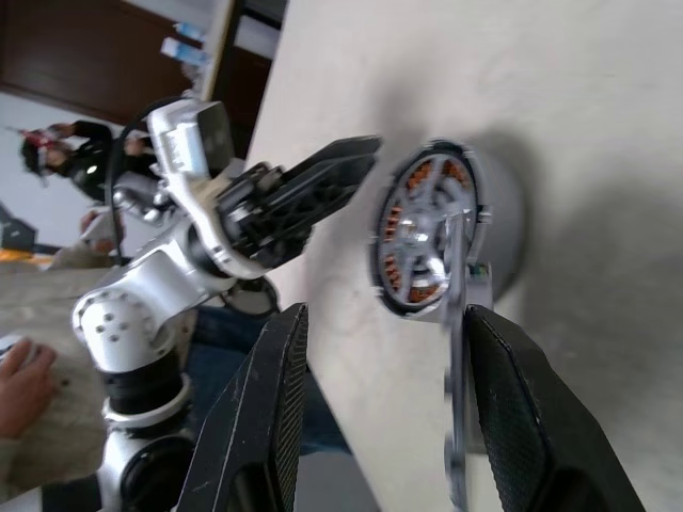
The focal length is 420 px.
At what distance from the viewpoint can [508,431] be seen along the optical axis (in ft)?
0.24

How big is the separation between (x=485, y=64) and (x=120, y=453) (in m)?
0.35

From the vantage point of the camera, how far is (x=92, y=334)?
27.9 cm

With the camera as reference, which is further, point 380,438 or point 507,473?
point 380,438

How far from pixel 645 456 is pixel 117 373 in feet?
0.98

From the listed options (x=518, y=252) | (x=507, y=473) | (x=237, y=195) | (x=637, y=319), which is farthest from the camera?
(x=237, y=195)

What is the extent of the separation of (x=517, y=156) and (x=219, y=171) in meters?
0.15

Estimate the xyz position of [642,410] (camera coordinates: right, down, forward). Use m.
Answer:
(0.091, 0.046, 0.122)

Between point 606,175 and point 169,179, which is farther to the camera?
point 169,179

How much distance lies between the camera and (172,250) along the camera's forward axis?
0.862 feet

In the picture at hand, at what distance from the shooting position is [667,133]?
0.13 m

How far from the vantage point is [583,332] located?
0.467 ft

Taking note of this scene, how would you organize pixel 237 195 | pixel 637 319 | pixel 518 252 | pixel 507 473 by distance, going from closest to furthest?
1. pixel 507 473
2. pixel 637 319
3. pixel 518 252
4. pixel 237 195

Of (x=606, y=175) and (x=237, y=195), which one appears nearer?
(x=606, y=175)

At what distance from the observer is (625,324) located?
0.13 meters

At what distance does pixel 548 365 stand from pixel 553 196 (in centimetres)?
11.2

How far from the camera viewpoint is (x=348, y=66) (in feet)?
1.21

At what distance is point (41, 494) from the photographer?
0.29 meters

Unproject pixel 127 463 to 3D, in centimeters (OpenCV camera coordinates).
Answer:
(-15.3, 15.4, 30.6)

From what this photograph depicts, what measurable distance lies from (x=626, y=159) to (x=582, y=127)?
0.083 feet

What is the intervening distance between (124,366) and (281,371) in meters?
0.27

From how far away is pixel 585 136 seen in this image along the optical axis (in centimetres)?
15.7

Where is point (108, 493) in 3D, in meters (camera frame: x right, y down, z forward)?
(-0.167, 0.175, 0.303)
